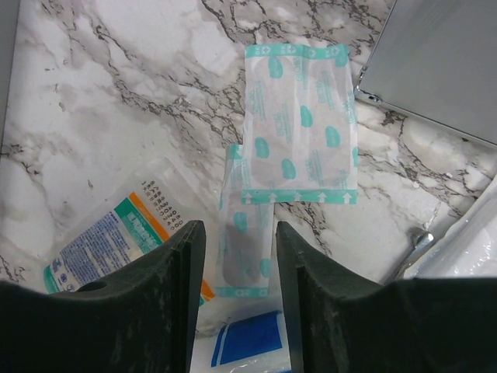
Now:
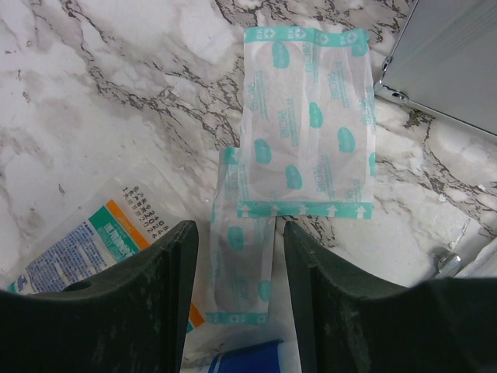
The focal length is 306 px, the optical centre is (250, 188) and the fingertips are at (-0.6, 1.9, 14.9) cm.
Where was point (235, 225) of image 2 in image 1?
[240, 210]
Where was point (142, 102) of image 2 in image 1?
[160, 108]
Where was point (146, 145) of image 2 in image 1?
[163, 145]
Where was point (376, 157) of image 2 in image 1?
[358, 151]
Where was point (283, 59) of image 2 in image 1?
[277, 70]
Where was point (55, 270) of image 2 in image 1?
[85, 253]
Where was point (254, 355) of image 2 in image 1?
[256, 323]
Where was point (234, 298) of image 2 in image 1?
[239, 274]
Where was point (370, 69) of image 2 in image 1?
[351, 77]
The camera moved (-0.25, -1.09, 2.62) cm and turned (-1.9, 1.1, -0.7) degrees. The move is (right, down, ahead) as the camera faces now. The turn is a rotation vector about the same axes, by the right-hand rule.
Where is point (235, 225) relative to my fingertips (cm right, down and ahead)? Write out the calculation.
Same point in image 1: (240, 210)
Lens distortion: small
With the camera's turn undone = (240, 210) rotated by (1.9, -1.1, 0.7) degrees = (234, 200)
Shift in y = 200 - 225 = -25 px
Pixels from centre = 200 - 188 = 12 px
Depth = (focal length * move down - pixels from centre * move ahead) / shift = (306 * (-1.09) - 12 * 2.62) / (-25) = (-333.54 - 31.44) / (-25) = -364.98 / (-25) = 14.6 cm
Right of the camera = (x - centre x) * depth / focal length = (235 - 250) * 14.6 / 306 = -0.7 cm
Down from the camera = (y - centre y) * depth / focal length = (225 - 188) * 14.6 / 306 = 1.8 cm
From the fingertips = (right, down, depth) - fingertips = (-0.7, 1.8, 14.6) - (-0.6, 1.9, 14.9) = (-0.1, -0.1, -0.3) cm
Between the fingers? yes
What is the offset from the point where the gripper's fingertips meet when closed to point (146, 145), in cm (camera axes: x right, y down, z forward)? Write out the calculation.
Same point in image 1: (163, 145)
Lens distortion: small
With the camera's turn undone = (163, 145) rotated by (1.9, -1.1, 0.7) degrees = (157, 133)
Shift in y = 133 - 145 = -12 px
Pixels from centre = 133 - 188 = -55 px
Depth = (focal length * move down - pixels from centre * move ahead) / shift = (306 * (-1.09) - (-55) * 2.62) / (-12) = (-333.54 - (-144.1)) / (-12) = -189.44 / (-12) = 15.8 cm
Right of the camera = (x - centre x) * depth / focal length = (146 - 250) * 15.8 / 306 = -5.4 cm
Down from the camera = (y - centre y) * depth / focal length = (145 - 188) * 15.8 / 306 = -2.2 cm
From the fingertips = (right, down, depth) - fingertips = (-5.4, -2.2, 15.8) - (-0.6, 1.9, 14.9) = (-4.8, -4.1, 0.9) cm
Between the fingers? no
